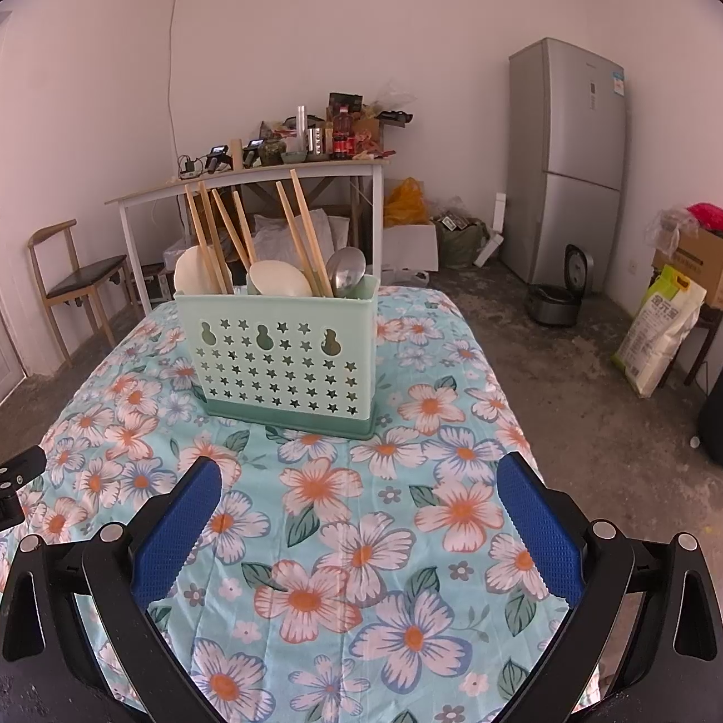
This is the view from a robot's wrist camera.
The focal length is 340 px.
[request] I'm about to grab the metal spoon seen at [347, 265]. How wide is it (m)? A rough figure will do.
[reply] approx. 0.03 m
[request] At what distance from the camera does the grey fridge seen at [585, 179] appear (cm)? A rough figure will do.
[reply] approx. 143 cm
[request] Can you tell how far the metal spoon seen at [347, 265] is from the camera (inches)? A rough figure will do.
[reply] approx. 11 in
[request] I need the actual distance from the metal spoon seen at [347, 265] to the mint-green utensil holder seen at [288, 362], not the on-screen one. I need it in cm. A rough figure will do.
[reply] approx. 10 cm
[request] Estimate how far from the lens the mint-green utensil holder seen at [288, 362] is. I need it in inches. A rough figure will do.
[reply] approx. 11 in
